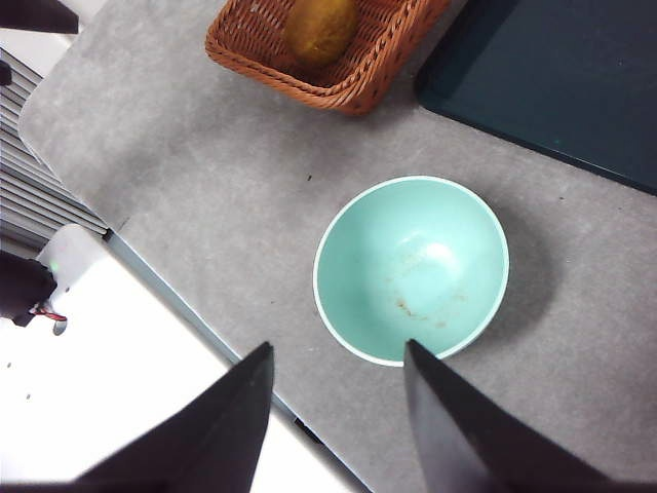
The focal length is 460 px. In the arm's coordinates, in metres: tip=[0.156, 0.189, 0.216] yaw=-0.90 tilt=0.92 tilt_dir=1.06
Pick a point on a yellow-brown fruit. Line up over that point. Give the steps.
Yellow-brown fruit: at (320, 27)
Spot straight below the gripper: (478, 424)
Offset right in the image ~ -0.078 m
Offset up in the image ~ 0.304 m
Image right, in the arm's axes = (cos(yaw), sin(yaw)) = (cos(-0.90), sin(-0.90)) = (0.622, -0.783)
Image up, in the arm's axes = (-sin(yaw), cos(yaw)) = (0.783, 0.622)
Move = offset right * image right + offset up * image up = -0.078 * (0.622, -0.783) + 0.304 * (0.783, 0.622) = (0.190, 0.250) m
Target = tip + move = (0.156, 0.189) + (0.190, 0.250) = (0.346, 0.439) m
Distance to move = sqrt(0.190**2 + 0.250**2) = 0.314 m
Lined up before moving (within 0.02 m)? 0.314 >= 0.02, so no
